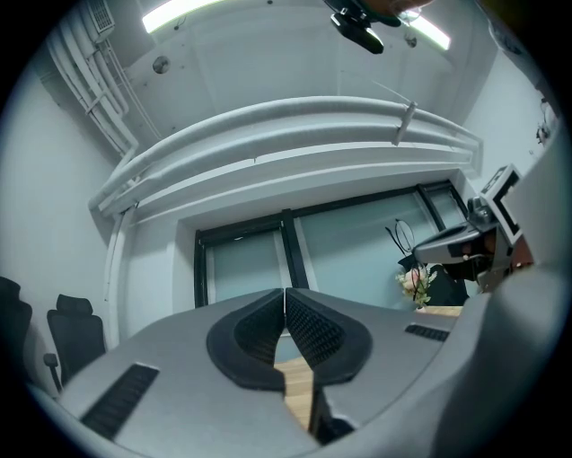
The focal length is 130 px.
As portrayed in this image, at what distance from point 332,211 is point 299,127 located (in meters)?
0.812

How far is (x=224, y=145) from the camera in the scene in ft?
2.506

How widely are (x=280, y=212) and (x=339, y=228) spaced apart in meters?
0.576

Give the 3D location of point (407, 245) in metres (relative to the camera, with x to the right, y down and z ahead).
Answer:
(1.214, 0.172, 1.089)

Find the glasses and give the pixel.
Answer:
[400,237]

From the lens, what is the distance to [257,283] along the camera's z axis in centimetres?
109.9

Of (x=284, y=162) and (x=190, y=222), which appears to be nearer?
(x=284, y=162)

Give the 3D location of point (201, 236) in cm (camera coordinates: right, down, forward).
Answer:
(-83.7, 7.8, 121.6)

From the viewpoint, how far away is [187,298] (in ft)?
2.905

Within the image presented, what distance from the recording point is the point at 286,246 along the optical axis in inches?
43.66

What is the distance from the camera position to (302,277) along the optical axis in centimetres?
98.2

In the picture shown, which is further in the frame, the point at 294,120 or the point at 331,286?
the point at 331,286

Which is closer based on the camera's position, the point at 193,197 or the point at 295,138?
the point at 295,138

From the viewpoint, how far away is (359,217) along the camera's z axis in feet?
4.087

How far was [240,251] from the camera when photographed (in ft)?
3.996

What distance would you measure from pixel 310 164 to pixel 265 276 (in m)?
1.007

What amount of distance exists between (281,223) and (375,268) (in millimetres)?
939

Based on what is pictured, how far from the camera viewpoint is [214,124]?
23.31 inches
